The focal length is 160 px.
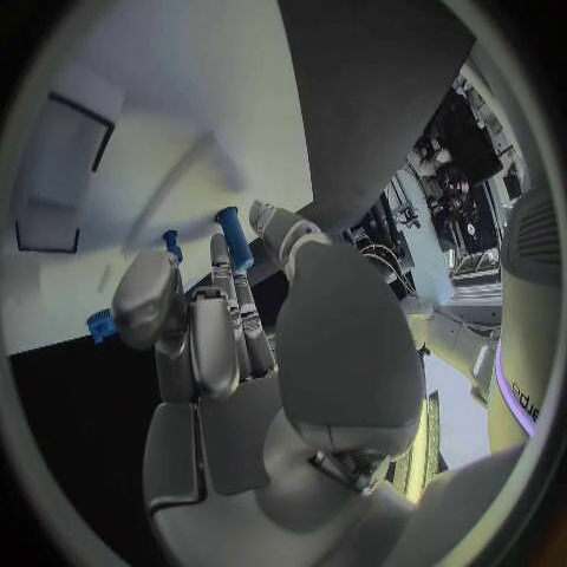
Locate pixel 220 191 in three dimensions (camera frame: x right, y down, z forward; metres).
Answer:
(-0.044, -0.054, 0.108)

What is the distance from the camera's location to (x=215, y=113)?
6.0 cm

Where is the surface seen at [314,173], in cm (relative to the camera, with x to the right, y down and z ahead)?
(3.9, -9.5, 15.6)

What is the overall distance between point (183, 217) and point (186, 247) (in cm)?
4.3

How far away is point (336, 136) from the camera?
0.115 m

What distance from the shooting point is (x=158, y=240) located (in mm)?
106

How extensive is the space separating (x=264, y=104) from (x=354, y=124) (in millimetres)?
93

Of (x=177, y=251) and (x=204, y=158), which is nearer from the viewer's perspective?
(x=204, y=158)

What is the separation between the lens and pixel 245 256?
12.9cm

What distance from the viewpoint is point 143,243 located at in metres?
0.097

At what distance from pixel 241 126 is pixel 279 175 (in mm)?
62

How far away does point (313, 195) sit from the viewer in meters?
0.204

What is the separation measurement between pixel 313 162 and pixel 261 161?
2.39 inches

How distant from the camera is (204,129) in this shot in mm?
64

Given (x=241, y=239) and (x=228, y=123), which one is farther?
(x=241, y=239)

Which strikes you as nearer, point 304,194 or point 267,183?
point 267,183

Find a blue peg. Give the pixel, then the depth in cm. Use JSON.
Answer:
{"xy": [235, 235], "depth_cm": 12.7}

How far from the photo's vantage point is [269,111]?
74 mm
